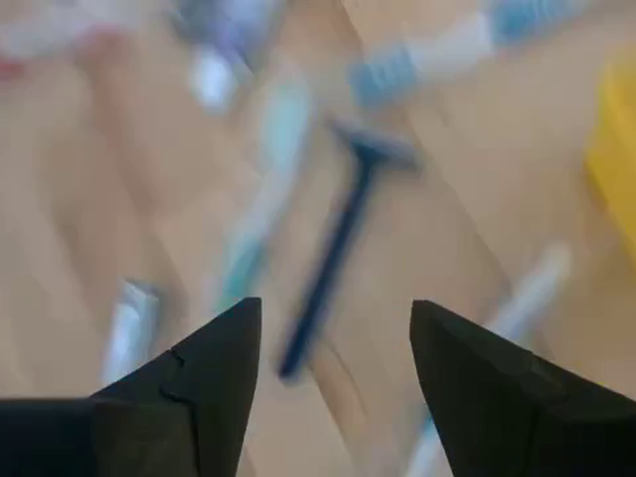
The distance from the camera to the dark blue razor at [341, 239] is 19 cm.
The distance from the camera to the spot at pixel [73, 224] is 21 cm.
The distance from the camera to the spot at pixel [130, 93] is 22 cm.
